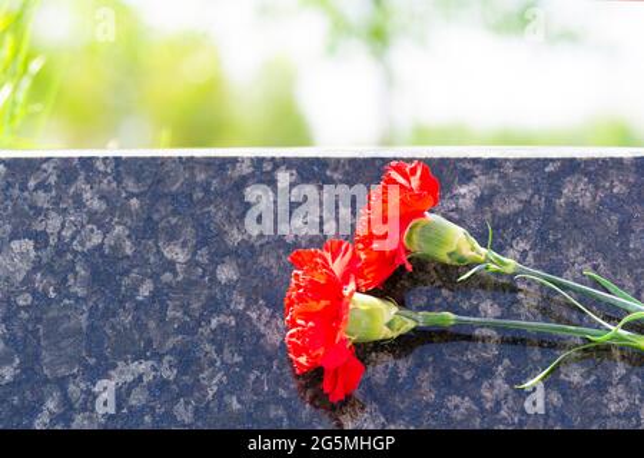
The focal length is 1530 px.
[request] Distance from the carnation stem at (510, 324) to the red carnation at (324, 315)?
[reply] roughly 0.085 metres
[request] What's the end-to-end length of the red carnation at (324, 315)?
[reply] Maybe 0.062 metres.
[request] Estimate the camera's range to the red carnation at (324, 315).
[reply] The red carnation at (324, 315) sits about 0.618 metres away.
